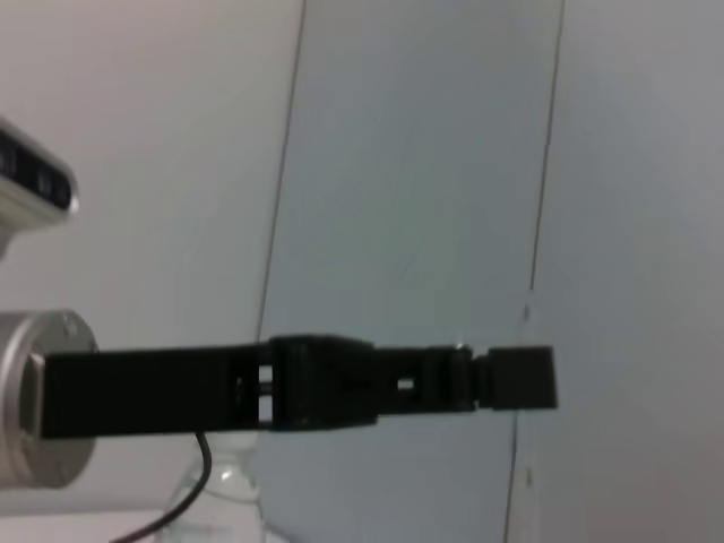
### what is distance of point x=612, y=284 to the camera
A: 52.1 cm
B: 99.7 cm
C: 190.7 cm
A: 52.1 cm

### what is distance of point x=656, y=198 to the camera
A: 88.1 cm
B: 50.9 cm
B: 50.9 cm

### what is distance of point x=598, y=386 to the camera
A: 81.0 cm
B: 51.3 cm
B: 51.3 cm

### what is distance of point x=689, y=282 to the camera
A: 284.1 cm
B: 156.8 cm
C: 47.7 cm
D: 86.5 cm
C: 47.7 cm

